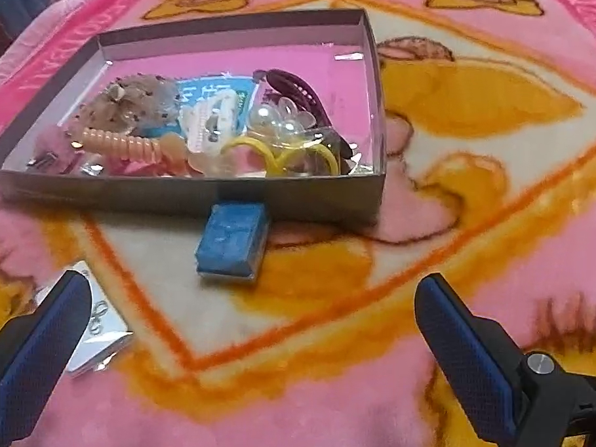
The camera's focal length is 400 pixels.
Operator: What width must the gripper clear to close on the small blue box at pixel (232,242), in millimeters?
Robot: 34 mm
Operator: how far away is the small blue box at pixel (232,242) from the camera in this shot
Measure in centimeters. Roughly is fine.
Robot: 21 cm
